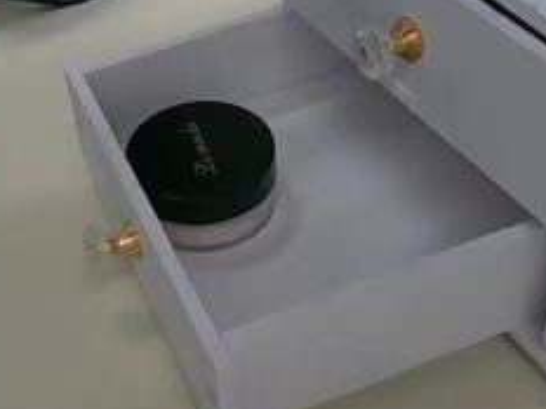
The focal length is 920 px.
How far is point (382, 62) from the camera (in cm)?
28.8
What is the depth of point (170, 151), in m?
0.334
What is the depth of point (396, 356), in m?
0.291
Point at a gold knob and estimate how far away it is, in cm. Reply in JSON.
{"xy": [405, 31], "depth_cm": 28.1}
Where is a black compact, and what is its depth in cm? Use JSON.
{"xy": [201, 158], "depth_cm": 33.1}
